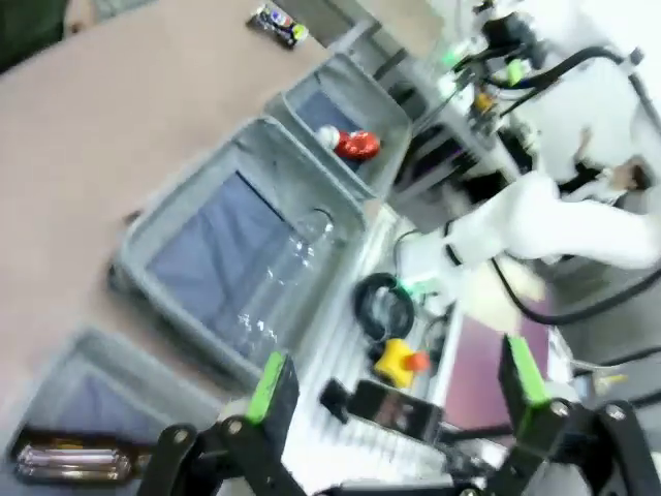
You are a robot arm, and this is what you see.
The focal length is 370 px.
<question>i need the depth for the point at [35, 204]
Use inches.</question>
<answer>About 12.6 in.</answer>
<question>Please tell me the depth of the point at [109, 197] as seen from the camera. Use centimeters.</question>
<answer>It's 38.6 cm away.</answer>
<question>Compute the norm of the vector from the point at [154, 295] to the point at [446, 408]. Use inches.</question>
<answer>Best guess: 27.9 in.</answer>
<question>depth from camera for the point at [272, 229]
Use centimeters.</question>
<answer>Maybe 51.1 cm.</answer>
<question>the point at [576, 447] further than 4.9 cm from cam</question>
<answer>Yes.</answer>
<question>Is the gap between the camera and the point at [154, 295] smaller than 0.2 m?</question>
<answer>No.</answer>
